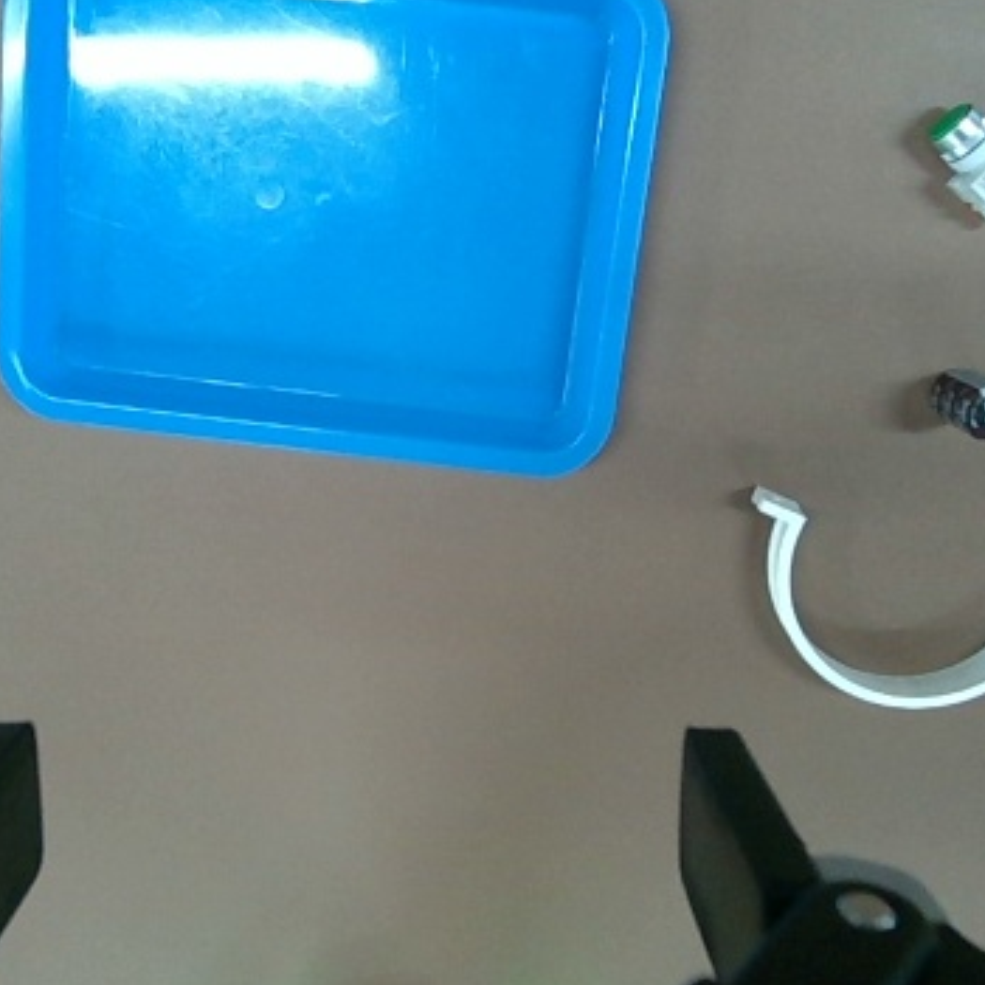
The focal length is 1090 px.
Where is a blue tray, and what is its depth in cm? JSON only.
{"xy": [327, 175], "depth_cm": 58.3}
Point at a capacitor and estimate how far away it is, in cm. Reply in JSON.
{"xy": [977, 406], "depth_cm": 55.0}
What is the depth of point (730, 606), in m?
0.62
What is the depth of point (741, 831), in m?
0.12
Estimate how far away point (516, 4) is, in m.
0.56
